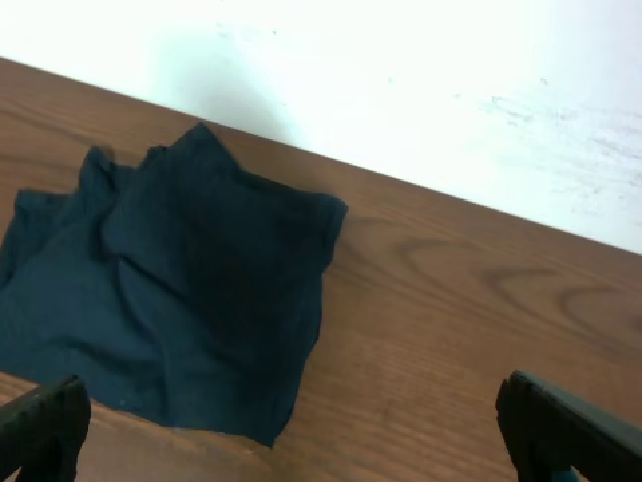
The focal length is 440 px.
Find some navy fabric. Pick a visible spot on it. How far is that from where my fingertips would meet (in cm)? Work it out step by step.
Where the fingertips would meet: pixel (290, 395), depth ≈ 9.5 cm
Navy fabric: pixel (153, 295), depth ≈ 37.9 cm
Ahead = object depth - fingertip depth = 37.9 - 9.5 = 28.4 cm
Right of the fingertips ≈ -12.3 cm
Down from the fingertips ≈ 1.3 cm
Straight-line distance = sqrt(ahead^2 + right^2 + down^2) = sqrt(28.4^2 + (-12.3)^2 + 1.3^2) = 31.0 cm
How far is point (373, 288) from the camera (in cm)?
47.4
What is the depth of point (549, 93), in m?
0.405
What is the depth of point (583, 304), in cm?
51.8
